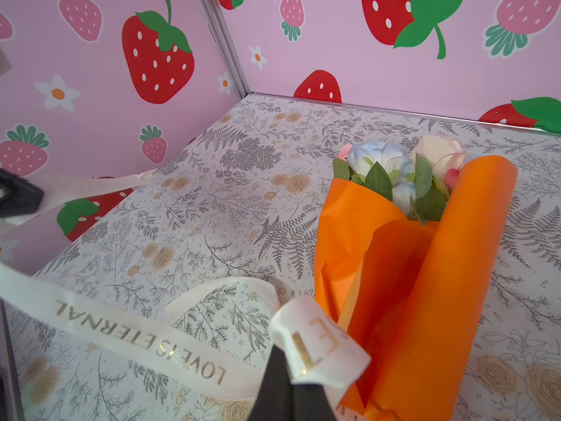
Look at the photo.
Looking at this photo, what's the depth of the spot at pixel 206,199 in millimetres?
Approximately 484 mm.
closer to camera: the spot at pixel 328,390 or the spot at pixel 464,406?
The spot at pixel 328,390.
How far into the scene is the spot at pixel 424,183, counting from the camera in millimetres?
Approximately 267 mm.
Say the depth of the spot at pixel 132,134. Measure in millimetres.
Approximately 601 mm.
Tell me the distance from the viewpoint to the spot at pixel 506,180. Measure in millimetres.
Approximately 213 mm.
